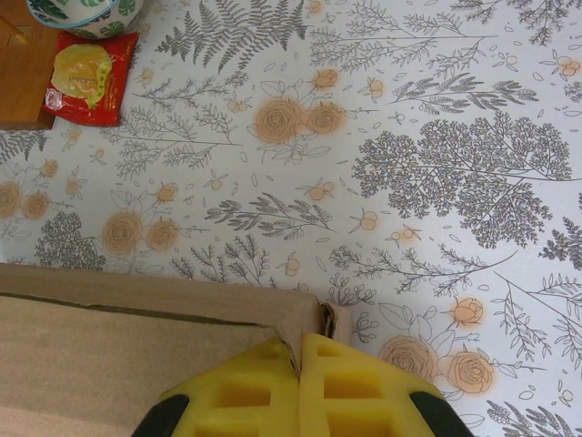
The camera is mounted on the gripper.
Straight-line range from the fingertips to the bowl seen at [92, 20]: 36.4 cm.
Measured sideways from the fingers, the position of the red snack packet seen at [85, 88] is 20.6 cm to the left.
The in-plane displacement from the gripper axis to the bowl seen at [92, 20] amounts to 18.3 cm to the left and 10.0 cm up.
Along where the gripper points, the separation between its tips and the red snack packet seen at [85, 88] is 30.4 cm.
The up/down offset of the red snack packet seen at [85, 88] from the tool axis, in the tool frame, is 4.0 cm up.
